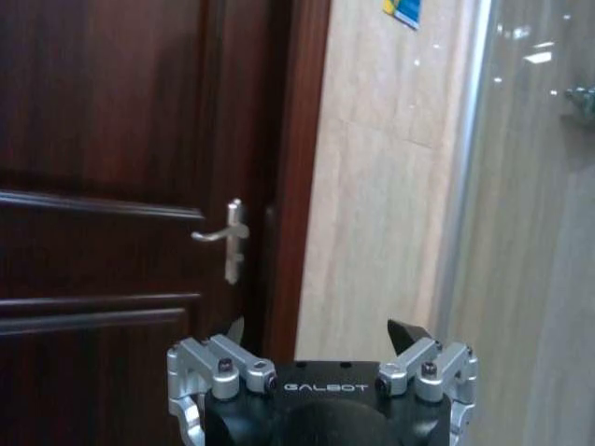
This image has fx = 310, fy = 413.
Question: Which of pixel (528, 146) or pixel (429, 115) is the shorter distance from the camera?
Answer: pixel (429, 115)

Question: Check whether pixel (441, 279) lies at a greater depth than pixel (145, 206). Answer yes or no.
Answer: Yes.

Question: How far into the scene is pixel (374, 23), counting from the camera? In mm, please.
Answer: 713

